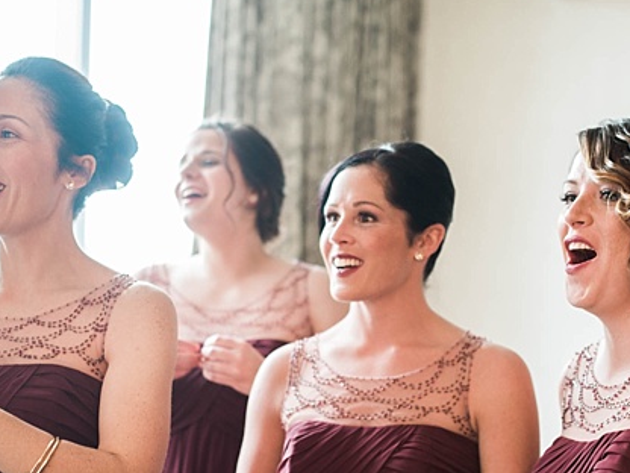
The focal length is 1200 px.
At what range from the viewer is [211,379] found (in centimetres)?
290

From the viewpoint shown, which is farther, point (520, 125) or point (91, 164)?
point (520, 125)

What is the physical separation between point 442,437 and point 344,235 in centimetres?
44

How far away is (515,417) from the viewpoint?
7.06ft

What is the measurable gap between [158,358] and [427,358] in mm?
538

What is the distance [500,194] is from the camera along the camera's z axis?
6.41m

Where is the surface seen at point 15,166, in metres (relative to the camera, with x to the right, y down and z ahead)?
(-0.51, -0.12, 2.08)

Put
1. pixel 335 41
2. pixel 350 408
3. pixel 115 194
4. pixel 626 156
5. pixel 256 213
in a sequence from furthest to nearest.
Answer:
1. pixel 335 41
2. pixel 115 194
3. pixel 256 213
4. pixel 350 408
5. pixel 626 156

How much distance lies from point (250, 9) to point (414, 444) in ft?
12.4

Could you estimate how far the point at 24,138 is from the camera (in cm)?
210

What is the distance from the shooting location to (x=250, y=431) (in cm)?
241

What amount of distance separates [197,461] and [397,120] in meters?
3.91

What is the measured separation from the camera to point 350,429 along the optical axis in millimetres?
2203

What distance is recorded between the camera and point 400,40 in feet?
21.6

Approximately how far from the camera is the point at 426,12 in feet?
22.3

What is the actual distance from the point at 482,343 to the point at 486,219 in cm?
421

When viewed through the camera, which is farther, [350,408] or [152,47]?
[152,47]

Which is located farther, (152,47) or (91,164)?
(152,47)

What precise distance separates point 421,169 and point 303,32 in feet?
11.9

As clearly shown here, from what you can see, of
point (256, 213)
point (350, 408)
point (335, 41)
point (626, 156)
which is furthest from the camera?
point (335, 41)

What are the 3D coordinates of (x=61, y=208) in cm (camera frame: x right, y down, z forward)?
(-45, -5, 216)

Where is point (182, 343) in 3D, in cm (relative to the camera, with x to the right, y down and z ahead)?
(-33, 27, 303)

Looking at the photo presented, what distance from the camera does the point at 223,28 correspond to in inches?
216
